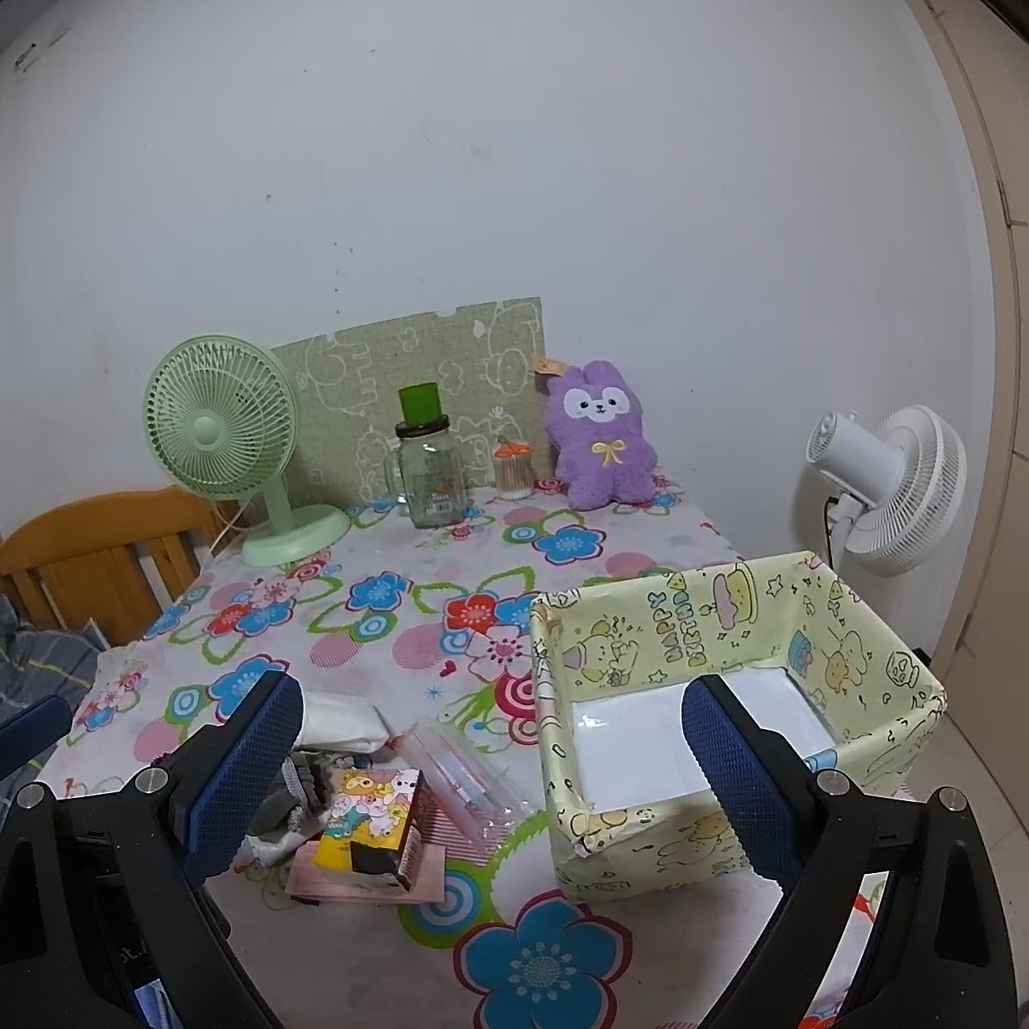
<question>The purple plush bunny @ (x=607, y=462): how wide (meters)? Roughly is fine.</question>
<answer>0.12</answer>
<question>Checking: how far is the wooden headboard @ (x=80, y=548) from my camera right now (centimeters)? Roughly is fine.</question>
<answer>78</answer>
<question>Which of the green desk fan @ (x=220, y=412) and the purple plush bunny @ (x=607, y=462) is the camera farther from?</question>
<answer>purple plush bunny</answer>
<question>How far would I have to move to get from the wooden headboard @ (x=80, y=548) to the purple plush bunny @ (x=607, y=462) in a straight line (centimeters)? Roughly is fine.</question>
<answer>106</answer>
